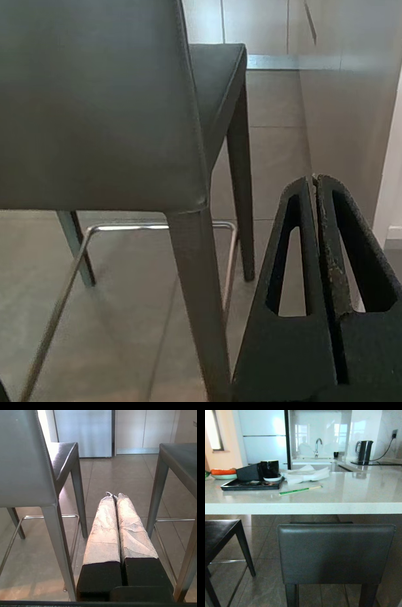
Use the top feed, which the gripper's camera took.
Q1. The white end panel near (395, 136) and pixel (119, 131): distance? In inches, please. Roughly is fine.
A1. approx. 10 inches

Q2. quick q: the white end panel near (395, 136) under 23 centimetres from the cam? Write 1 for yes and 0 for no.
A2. 0

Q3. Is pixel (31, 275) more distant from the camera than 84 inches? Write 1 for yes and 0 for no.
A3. 0

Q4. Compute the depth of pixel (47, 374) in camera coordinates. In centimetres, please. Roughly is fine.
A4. approx. 91 centimetres

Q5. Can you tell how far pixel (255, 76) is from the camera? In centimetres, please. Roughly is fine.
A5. approx. 213 centimetres

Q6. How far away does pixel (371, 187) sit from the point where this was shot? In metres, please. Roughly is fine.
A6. approx. 0.45 metres

